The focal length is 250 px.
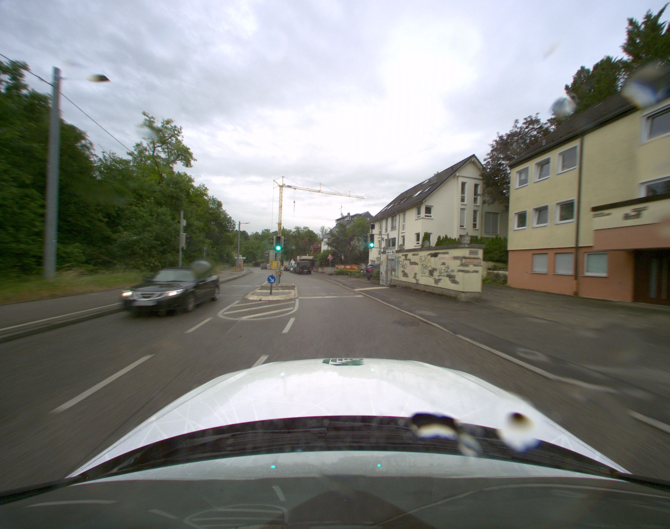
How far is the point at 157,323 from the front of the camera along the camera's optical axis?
649cm

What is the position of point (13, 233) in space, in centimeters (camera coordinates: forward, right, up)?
(1056, -1373, 122)

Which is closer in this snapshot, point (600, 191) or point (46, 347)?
point (46, 347)

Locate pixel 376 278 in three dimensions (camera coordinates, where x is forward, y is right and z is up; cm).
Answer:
(2089, 306, -131)

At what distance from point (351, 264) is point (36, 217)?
35970mm

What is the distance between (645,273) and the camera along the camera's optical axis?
9842 millimetres

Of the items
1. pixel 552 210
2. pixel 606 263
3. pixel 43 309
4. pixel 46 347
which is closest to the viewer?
pixel 46 347

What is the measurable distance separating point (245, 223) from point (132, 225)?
2669cm

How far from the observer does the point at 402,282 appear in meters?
15.3

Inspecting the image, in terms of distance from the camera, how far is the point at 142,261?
18.6 meters

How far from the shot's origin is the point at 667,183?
10.3 metres

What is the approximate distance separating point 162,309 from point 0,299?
4.72m

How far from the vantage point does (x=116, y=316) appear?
7.35 m

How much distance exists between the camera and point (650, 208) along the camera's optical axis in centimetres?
855

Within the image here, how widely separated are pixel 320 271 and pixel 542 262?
34.7 m

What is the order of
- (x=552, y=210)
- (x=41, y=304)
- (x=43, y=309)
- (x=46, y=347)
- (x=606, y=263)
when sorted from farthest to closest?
1. (x=552, y=210)
2. (x=606, y=263)
3. (x=41, y=304)
4. (x=43, y=309)
5. (x=46, y=347)

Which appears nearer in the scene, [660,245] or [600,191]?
[660,245]

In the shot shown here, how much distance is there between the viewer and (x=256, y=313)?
785 centimetres

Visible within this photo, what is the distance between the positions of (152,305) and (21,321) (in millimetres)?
2506

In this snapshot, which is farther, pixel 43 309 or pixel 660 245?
pixel 660 245

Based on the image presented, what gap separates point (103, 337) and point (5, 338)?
67.4 inches

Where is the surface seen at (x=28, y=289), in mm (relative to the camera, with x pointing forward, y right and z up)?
(8525, -10576, -876)

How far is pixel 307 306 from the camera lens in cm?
923
